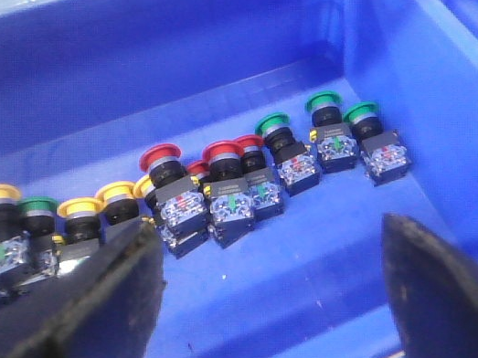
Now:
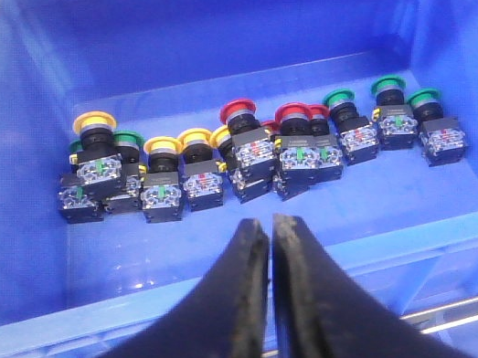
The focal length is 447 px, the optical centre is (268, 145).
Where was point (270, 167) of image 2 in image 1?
[202, 219]
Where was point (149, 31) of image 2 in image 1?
[45, 79]
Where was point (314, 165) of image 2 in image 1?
[249, 213]
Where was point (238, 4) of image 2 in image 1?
[143, 35]
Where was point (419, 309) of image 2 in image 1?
[378, 354]
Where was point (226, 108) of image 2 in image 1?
[146, 156]
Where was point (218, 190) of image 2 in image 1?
hidden
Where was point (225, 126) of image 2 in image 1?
[147, 176]
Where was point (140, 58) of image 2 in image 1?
[42, 108]
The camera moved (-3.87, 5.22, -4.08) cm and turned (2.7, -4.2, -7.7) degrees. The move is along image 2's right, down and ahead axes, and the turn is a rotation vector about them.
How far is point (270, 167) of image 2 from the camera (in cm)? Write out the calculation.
Same point in image 1: (202, 219)
Lens distortion: small
Without the rotation = (202, 219) rotated by (-2.7, 4.2, 7.7) degrees = (224, 233)
Parallax in y = 233 − 167 = 66 px
Pixels from centre = 233 − 145 = 88 px
Depth = (focal length × move down − pixels from centre × move ahead) / parallax = (447 × 5.22 − 88 × (-4.08)) / 66 = (2333.34 − (-359.04)) / 66 = 2692.38 / 66 = 40.8 cm
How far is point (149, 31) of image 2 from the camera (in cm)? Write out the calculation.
Same point in image 1: (45, 79)
Lens distortion: small
Without the rotation = (45, 79) rotated by (-2.7, 4.2, 7.7) degrees = (95, 76)
Parallax in x = 95 − 149 = -54 px
Pixels from centre = 95 − 268 = -173 px
Depth = (focal length × move right − pixels from centre × move ahead) / parallax = (447 × (-3.87) − (-173) × (-4.08)) / (-54) = (-1729.89 − 705.84) / (-54) = -2435.73 / (-54) = 45.1 cm
